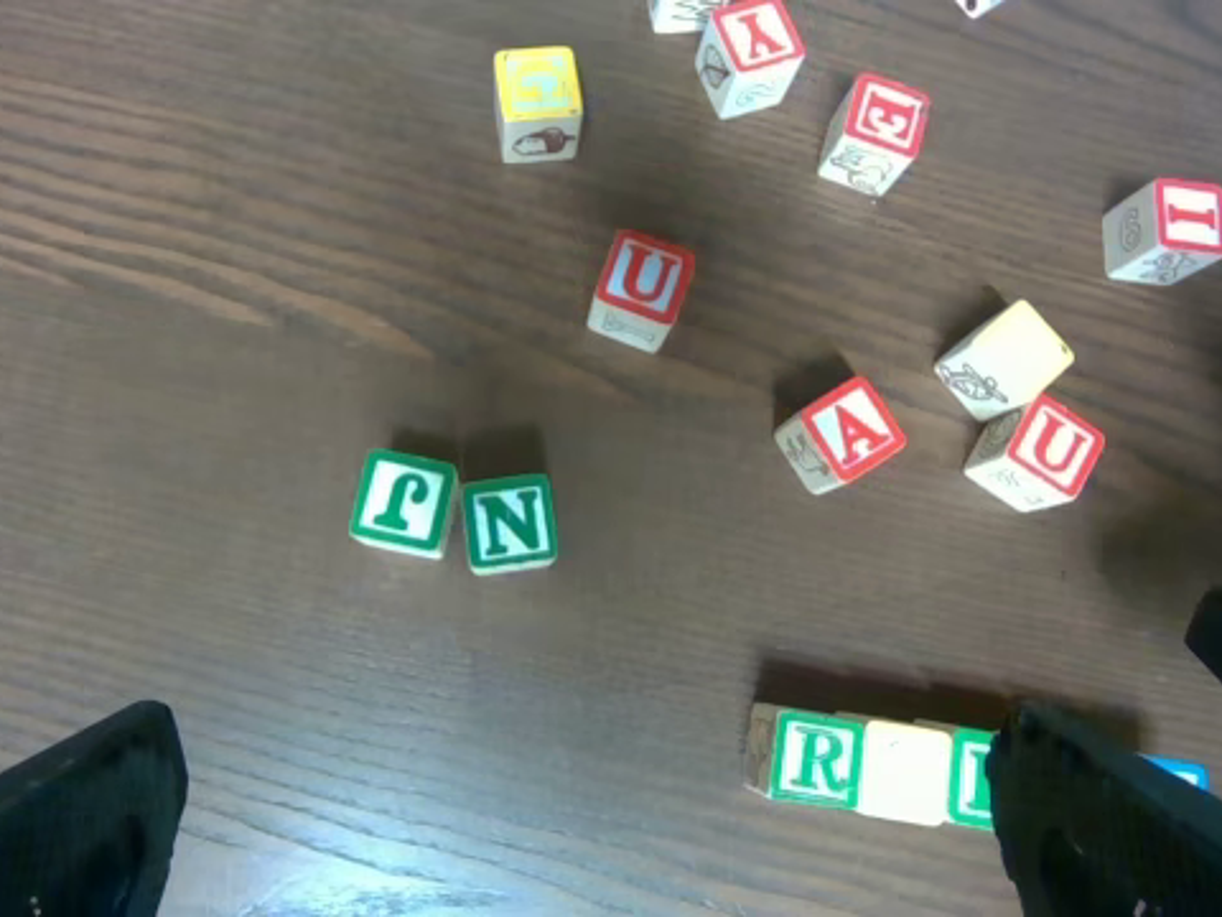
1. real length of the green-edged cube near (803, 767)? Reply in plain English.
Probably 4.0 centimetres.
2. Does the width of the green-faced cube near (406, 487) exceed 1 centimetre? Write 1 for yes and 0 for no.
1
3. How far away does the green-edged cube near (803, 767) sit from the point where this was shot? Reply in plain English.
Looks like 26.7 centimetres.
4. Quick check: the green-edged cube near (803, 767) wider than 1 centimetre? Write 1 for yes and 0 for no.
1
